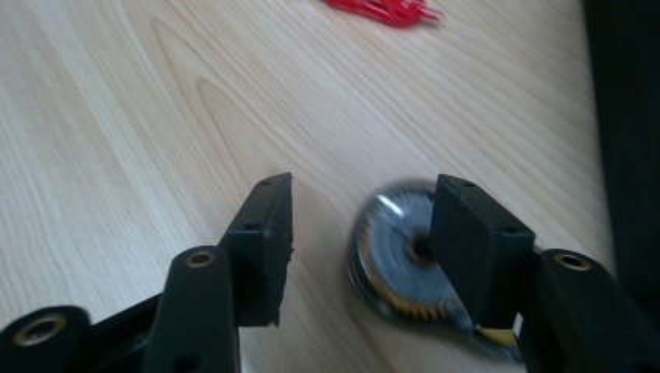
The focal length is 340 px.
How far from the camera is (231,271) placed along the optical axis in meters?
0.066

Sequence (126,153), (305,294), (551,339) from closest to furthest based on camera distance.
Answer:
(551,339), (305,294), (126,153)

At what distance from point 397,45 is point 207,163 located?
107 millimetres

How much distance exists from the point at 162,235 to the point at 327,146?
7.1cm

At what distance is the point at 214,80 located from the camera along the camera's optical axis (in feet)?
0.507

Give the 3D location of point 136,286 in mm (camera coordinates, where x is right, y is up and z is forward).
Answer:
(-66, -35, 115)

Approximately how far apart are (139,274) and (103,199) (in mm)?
35

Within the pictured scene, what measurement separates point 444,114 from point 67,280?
15.9cm

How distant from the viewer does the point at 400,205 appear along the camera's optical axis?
0.352 ft

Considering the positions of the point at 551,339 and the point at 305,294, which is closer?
the point at 551,339

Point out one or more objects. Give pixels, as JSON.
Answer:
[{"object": "round clear correction tape dispenser", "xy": [389, 249]}, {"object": "pen", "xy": [385, 8]}]

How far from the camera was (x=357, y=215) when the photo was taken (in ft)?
0.421

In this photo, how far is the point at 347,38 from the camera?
0.552ft

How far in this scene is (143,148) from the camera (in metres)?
0.138

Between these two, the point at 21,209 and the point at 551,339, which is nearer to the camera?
the point at 551,339

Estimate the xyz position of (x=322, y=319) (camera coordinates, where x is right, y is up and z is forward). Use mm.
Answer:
(-2, -44, 112)

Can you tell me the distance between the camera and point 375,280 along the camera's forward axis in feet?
0.377

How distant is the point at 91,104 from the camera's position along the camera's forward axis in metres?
0.147
